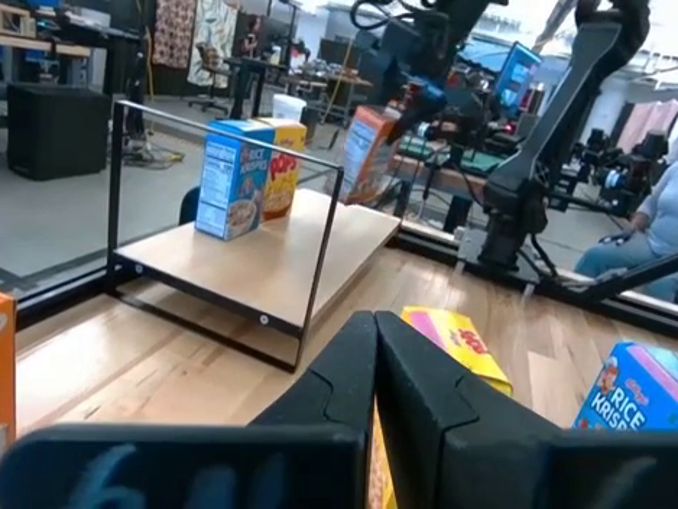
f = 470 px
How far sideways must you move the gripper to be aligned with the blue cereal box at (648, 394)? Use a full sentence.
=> The left/right gap between the gripper fingers and the blue cereal box at (648, 394) measures 16.8 cm to the right.
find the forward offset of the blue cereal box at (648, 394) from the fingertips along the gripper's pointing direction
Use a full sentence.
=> The forward distance from the fingertips along the approach axis to the blue cereal box at (648, 394) is 12.6 cm.
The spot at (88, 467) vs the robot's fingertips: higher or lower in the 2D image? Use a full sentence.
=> The spot at (88, 467) is lower in the 2D image.
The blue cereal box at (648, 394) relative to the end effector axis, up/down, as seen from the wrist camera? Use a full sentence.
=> In the eye-in-hand camera, the up/down gap between the gripper's aim and the blue cereal box at (648, 394) is 11.1 cm down.
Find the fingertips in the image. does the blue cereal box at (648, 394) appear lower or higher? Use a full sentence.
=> In the image, the blue cereal box at (648, 394) appears lower than the fingertips.
